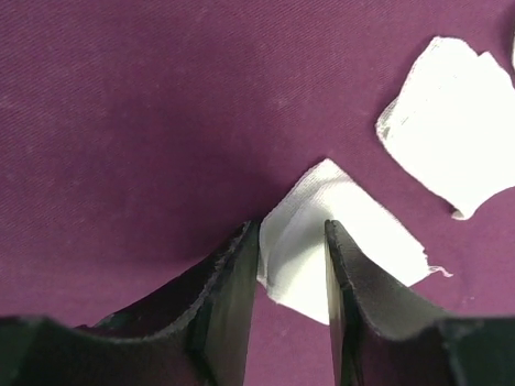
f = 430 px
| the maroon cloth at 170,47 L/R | left |
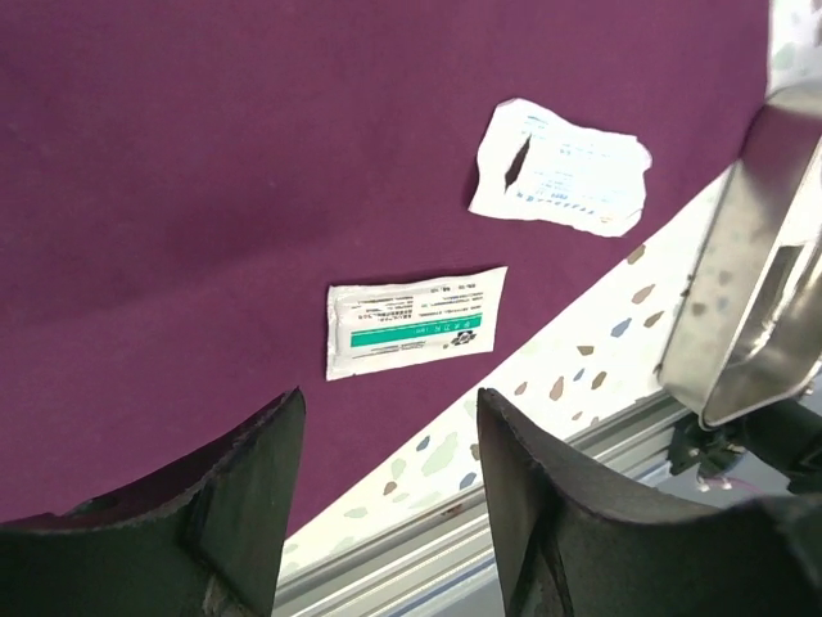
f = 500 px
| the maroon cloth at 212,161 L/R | left |
